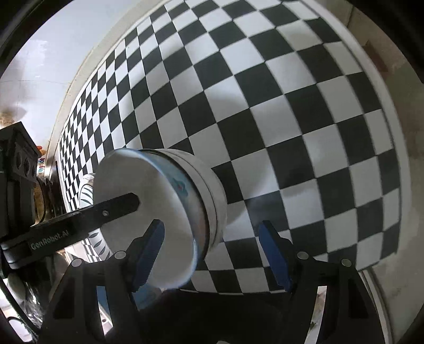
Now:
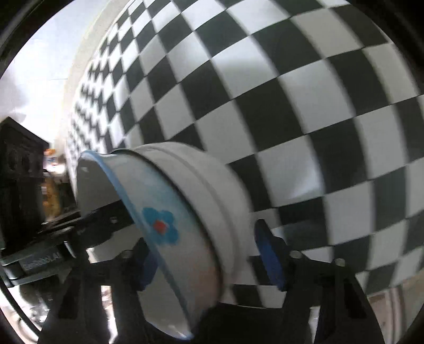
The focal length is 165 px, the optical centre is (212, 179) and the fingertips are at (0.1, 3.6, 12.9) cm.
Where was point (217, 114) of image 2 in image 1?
[204, 132]
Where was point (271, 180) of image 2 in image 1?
[241, 180]
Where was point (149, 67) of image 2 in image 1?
[154, 89]
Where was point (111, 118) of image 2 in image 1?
[114, 126]
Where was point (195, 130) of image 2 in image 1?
[189, 143]
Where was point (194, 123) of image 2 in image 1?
[187, 138]
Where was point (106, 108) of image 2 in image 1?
[108, 117]
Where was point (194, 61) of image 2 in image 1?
[191, 90]
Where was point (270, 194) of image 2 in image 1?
[241, 190]
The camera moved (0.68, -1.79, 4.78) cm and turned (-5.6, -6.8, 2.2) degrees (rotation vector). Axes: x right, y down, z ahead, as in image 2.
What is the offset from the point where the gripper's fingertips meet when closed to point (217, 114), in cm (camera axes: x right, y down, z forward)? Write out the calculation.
Match in image 1: (204, 132)
Lens distortion: small
Corrected for the turn = (204, 132) rotated by (5.6, 6.8, -2.2) degrees = (221, 114)
Disparity in x = 221 − 217 = 4 px, too small to triangulate
Depth ≈ 12.0 cm
Right of the camera ≈ 0.4 cm
Down from the camera ≈ -5.1 cm
From the fingertips = (right, down, depth) − fingertips = (0.4, -5.1, 12.0) − (0.1, 3.6, 12.9) = (0.3, -8.7, -0.9) cm
Between the fingers? no
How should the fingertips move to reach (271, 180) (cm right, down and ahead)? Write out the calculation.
Match in image 1: (241, 180)
Lens distortion: small
Corrected for the turn = (241, 180) rotated by (5.6, 6.8, -2.2) degrees = (262, 162)
Disparity in y = 162 − 180 = -18 px
Pixels from centre = 162 − 179 = -17 px
Depth = (focal length × move down − pixels from centre × move ahead) ÷ disparity = (165 × (-1.79) − (-17) × 4.78) ÷ (-18) = (-295.35 − (-81.26)) ÷ (-18) = -214.09 ÷ (-18) = 11.9 cm
Right of the camera ≈ 4.5 cm
Down from the camera ≈ 0.0 cm
From the fingertips = (right, down, depth) − fingertips = (4.5, 0.0, 11.9) − (0.1, 3.6, 12.9) = (4.4, -3.6, -1.0) cm
Between the fingers? no
